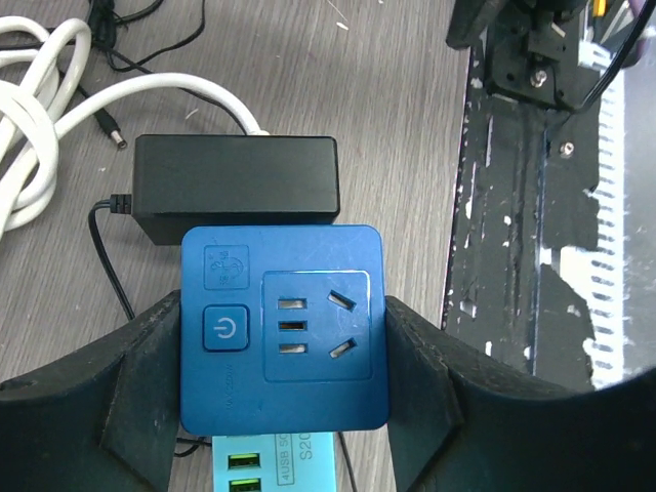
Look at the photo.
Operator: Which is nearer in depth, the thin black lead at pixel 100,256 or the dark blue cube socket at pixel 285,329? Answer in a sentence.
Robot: The dark blue cube socket is closest.
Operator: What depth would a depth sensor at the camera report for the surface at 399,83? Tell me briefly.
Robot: Approximately 31 cm.
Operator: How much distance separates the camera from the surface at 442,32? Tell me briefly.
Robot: 33 cm, roughly.
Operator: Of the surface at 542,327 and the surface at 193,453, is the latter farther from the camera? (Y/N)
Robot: N
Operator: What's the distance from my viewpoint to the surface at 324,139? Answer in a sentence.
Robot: The camera is 16 cm from the surface at 324,139.
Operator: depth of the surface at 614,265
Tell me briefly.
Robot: Roughly 32 cm from the viewpoint.
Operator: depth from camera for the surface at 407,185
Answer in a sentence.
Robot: Its depth is about 29 cm.
